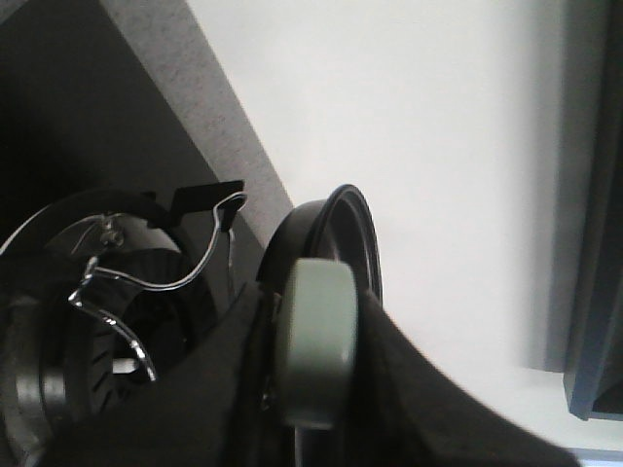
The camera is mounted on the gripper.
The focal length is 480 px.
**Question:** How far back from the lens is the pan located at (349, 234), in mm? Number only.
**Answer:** 268

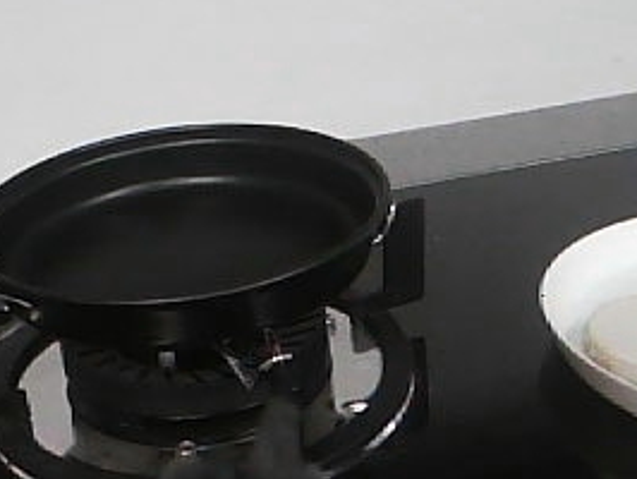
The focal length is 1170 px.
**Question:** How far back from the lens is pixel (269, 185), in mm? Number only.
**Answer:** 519

